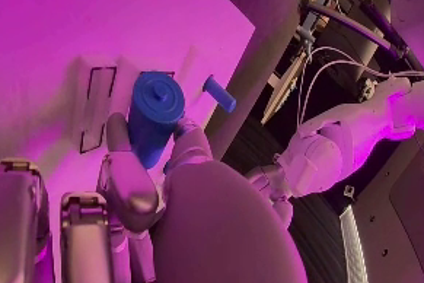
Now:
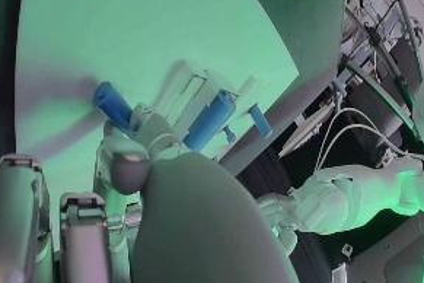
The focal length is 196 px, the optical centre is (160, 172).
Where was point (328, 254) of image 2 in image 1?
[331, 202]
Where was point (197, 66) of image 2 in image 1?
[103, 56]
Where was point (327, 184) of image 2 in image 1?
[312, 137]
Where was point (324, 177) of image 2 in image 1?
[308, 130]
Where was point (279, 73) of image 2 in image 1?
[231, 35]
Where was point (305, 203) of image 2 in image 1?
[293, 166]
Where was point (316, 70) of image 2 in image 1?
[275, 20]
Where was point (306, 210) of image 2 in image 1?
[296, 173]
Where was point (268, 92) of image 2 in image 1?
[223, 59]
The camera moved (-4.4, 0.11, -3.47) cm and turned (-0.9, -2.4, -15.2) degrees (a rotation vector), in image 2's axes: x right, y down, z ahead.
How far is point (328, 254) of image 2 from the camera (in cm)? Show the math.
Same point in image 1: (331, 202)
Lens distortion: too large to triangulate
Depth by eye ≈ 214.2 cm
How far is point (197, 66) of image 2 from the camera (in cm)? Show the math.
Same point in image 1: (103, 56)
Lens distortion: too large to triangulate
Depth by eye ≈ 14.7 cm
